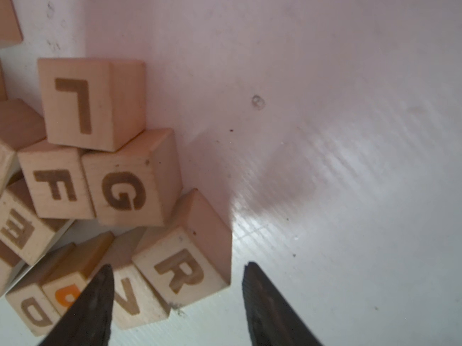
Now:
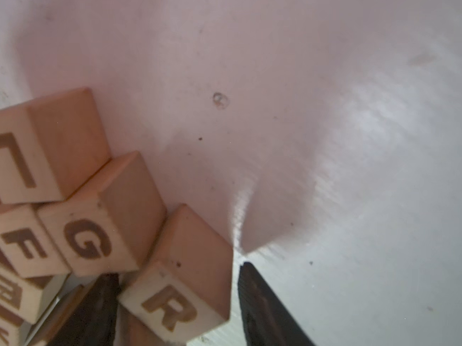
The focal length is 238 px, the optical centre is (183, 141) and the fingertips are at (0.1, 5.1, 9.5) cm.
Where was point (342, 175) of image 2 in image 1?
[337, 186]
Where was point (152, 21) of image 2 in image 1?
[219, 22]
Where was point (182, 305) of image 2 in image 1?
[191, 269]
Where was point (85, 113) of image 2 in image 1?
[139, 83]
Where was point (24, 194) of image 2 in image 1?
[75, 138]
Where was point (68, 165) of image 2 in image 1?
[122, 123]
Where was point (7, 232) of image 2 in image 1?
[42, 170]
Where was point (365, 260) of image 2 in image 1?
[337, 260]
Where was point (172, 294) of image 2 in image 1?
[185, 257]
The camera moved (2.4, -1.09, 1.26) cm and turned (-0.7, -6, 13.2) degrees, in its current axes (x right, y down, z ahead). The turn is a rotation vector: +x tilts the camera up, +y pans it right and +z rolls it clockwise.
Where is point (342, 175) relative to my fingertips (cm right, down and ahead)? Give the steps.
Same point in image 1: (337, 186)
Lens distortion: small
Without the rotation = (337, 186) rotated by (0.7, 6, -13.2) degrees = (381, 144)
Disparity in x = 381 - 342 = 39 px
Pixels from centre = 381 - 183 = 198 px
Depth = (focal length * move right - pixels from centre * move ahead) / disparity = (238 * 2.4 - 198 * 1.26) / 39 = (571.2 - 249.48) / 39 = 321.72 / 39 = 8.2 cm
Right of the camera = (x - centre x) * depth / focal length = (342 - 183) * 8.2 / 238 = 5.5 cm
Down from the camera = (y - centre y) * depth / focal length = (175 - 141) * 8.2 / 238 = 1.2 cm
Offset = (right, down, depth) - fingertips = (5.5, 1.2, 8.2) - (0.1, 5.1, 9.5) = (5.4, -3.9, -1.3) cm
Between the fingers? no
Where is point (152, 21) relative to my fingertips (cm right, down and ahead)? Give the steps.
Same point in image 1: (219, 22)
Lens distortion: small
Without the rotation = (219, 22) rotated by (0.7, 6, -13.2) degrees = (216, 8)
Disparity in x = 216 - 152 = 64 px
Pixels from centre = 216 - 183 = 33 px
Depth = (focal length * move right - pixels from centre * move ahead) / disparity = (238 * 2.4 - 33 * 1.26) / 64 = (571.2 - 41.58) / 64 = 529.62 / 64 = 8.3 cm
Right of the camera: about -1.1 cm
Down from the camera: about -3.9 cm
Offset = (right, down, depth) - fingertips = (-1.1, -3.9, 8.3) - (0.1, 5.1, 9.5) = (-1.2, -9.0, -1.2) cm
Between the fingers? no
